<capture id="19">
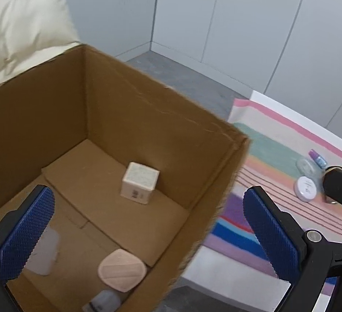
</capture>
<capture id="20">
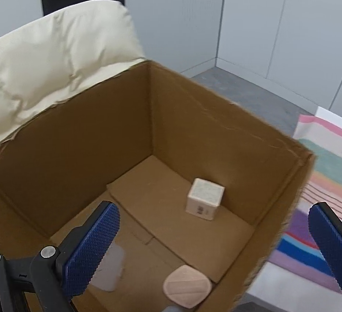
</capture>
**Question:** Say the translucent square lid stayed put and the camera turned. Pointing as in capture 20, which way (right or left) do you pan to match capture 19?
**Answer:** right

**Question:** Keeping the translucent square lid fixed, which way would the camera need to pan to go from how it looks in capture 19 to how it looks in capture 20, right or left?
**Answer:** left

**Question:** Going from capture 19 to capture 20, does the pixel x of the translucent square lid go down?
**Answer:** no

